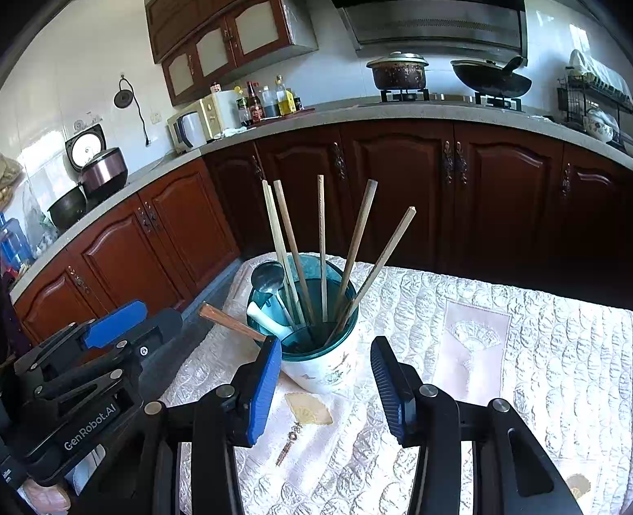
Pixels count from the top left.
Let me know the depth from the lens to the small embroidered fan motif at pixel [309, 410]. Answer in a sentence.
In this image, the depth of the small embroidered fan motif at pixel [309, 410] is roughly 10.7 inches.

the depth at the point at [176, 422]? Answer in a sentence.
From where the picture was taken, the point at [176, 422] is about 2.3 inches away.

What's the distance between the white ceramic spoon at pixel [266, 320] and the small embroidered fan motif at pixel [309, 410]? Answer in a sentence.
Going straight from the white ceramic spoon at pixel [266, 320] to the small embroidered fan motif at pixel [309, 410] covers 5.0 inches.

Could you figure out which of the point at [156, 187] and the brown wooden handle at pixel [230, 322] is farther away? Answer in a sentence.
Seen from the camera, of the point at [156, 187] and the brown wooden handle at pixel [230, 322] the further one is the point at [156, 187].

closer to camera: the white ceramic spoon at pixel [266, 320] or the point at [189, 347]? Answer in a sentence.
Of the white ceramic spoon at pixel [266, 320] and the point at [189, 347], the camera is closer to the white ceramic spoon at pixel [266, 320].

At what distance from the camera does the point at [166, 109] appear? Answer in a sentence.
The point at [166, 109] has a depth from the camera of 52.2 inches.

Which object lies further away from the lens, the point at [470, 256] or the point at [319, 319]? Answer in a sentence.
Between the point at [470, 256] and the point at [319, 319], the greater distance from the camera belongs to the point at [470, 256].

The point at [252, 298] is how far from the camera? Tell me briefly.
The point at [252, 298] sits 10.8 inches from the camera.

